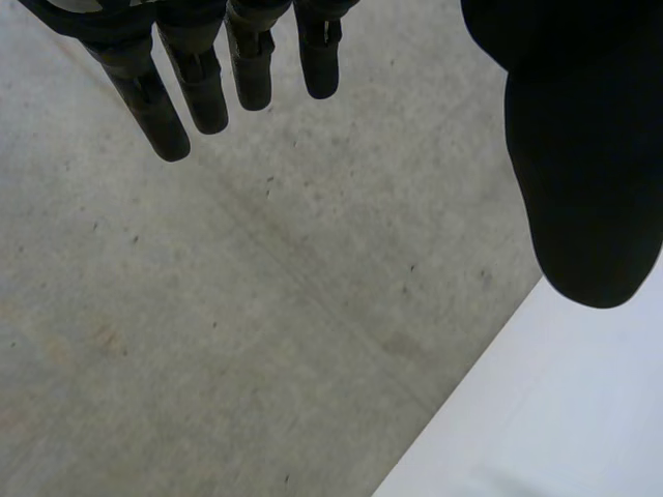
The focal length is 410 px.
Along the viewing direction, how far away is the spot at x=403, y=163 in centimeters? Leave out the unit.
68.6

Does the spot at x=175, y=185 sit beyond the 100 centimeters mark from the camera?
No

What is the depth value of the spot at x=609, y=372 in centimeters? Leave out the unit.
35.4

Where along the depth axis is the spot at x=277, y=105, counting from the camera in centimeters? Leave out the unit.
67.7

